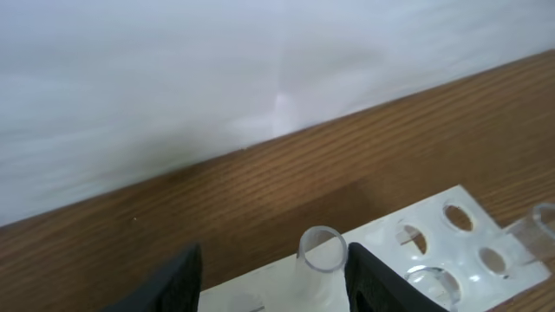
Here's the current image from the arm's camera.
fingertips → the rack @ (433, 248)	88 millimetres
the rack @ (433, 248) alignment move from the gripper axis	76 millimetres right, 25 millimetres down
